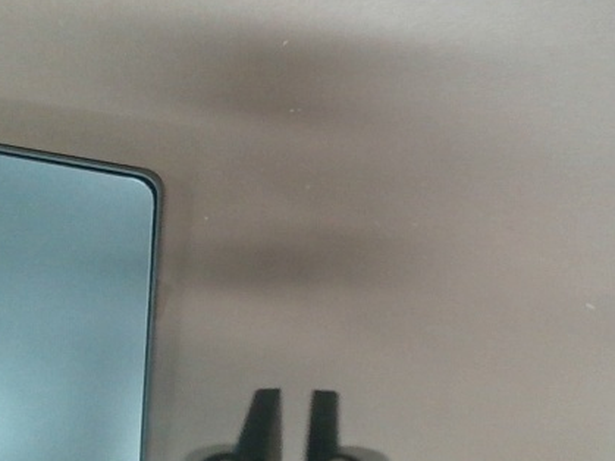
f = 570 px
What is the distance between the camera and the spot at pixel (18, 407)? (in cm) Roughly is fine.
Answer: Around 33 centimeters.
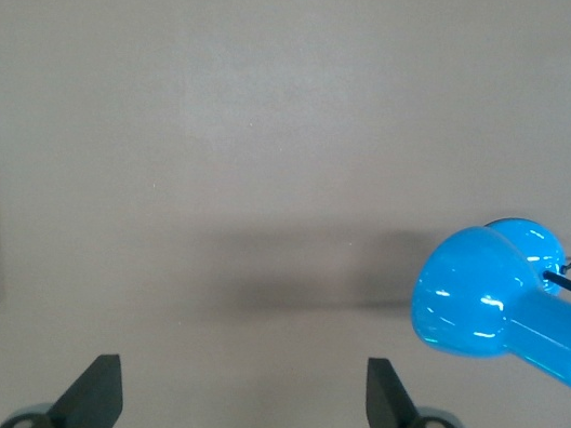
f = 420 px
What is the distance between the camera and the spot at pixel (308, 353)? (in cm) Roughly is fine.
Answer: Around 58 centimeters.
